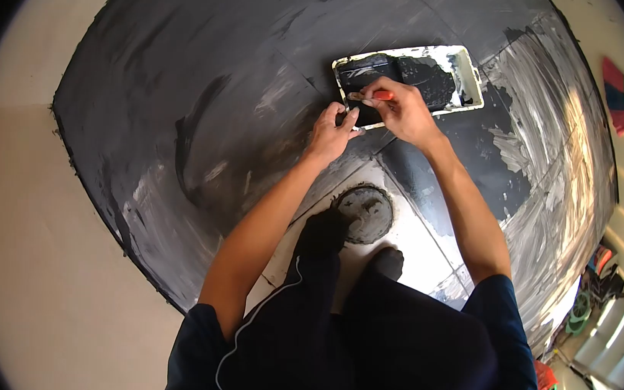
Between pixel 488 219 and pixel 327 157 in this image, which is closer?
pixel 488 219

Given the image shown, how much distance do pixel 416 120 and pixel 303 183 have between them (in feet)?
0.651

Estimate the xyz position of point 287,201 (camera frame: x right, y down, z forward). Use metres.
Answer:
(-0.037, 0.010, 0.348)

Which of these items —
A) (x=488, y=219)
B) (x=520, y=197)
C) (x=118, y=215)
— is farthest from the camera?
(x=118, y=215)

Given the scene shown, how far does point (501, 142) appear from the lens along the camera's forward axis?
462mm

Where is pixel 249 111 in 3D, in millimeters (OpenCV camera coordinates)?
(-143, -190, 495)

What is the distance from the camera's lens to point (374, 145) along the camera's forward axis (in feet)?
1.623

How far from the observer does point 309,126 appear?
49.6 cm

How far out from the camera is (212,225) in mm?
561

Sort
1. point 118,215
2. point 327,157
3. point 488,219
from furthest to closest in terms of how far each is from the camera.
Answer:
1. point 118,215
2. point 327,157
3. point 488,219

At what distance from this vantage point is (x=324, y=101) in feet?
1.582

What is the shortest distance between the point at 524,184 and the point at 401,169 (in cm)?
42.0

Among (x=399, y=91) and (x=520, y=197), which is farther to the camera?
(x=520, y=197)

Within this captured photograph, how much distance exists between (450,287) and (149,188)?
91.3 centimetres

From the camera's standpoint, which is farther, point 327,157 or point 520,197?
point 520,197

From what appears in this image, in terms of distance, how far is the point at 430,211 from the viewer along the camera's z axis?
516 millimetres

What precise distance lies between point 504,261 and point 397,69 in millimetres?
431

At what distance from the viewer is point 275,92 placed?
0.483m

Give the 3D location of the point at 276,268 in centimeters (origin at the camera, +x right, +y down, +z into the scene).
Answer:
(-8.9, 18.4, 56.3)

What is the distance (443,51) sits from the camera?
39.4cm

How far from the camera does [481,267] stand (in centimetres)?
27.0

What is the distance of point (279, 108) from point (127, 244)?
669 millimetres

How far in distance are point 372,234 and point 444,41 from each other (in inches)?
20.73
